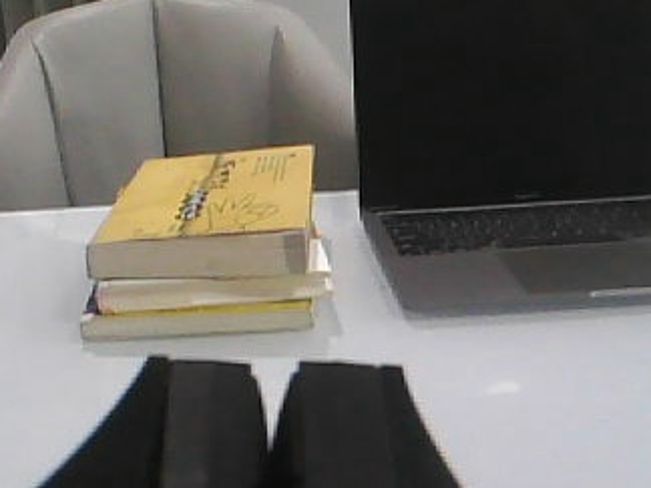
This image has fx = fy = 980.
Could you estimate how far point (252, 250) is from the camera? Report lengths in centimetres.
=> 63.0 cm.
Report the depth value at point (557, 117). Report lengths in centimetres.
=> 85.0 cm.
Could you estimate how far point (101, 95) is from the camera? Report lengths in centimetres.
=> 114.2 cm.
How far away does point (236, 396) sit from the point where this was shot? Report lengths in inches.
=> 4.3 in.
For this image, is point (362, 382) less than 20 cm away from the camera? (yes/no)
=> Yes.
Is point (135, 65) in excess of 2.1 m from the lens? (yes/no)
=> No.
